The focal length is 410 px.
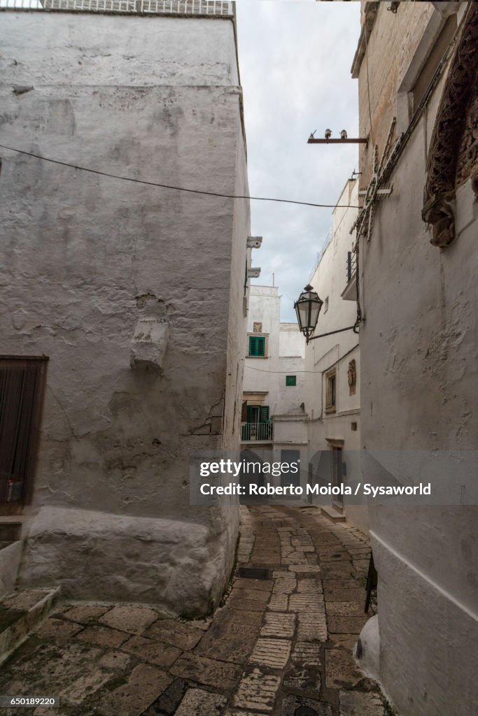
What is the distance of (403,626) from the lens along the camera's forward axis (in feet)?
9.30

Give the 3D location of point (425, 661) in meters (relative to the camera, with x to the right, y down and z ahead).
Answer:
(1.13, 1.85, 2.49)

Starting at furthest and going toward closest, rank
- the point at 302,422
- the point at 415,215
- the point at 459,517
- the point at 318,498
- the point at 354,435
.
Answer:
1. the point at 302,422
2. the point at 318,498
3. the point at 354,435
4. the point at 415,215
5. the point at 459,517

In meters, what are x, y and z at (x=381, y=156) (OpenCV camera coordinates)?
(1.45, -2.06, 4.17)

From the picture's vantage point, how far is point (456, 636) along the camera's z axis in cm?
219

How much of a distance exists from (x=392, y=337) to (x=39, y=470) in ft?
12.4

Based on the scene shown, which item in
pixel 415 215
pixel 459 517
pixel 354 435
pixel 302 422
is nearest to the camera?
pixel 459 517

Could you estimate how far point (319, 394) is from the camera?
13172 mm

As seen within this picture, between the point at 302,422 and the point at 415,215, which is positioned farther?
the point at 302,422

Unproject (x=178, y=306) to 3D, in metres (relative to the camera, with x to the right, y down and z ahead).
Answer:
(-0.69, -0.58, 4.61)

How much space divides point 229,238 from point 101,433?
2651 millimetres

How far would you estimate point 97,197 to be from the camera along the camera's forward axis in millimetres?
4934

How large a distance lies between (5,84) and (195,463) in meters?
5.40

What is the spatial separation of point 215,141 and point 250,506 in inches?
387

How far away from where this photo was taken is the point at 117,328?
15.0 ft

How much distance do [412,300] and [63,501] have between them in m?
3.88

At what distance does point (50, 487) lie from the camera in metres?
4.31

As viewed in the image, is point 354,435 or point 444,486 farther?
point 354,435

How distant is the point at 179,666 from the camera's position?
3119 mm

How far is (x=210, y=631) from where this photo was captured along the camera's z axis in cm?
368

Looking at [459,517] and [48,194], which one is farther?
[48,194]

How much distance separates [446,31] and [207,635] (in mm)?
5272

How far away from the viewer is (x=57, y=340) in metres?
4.57
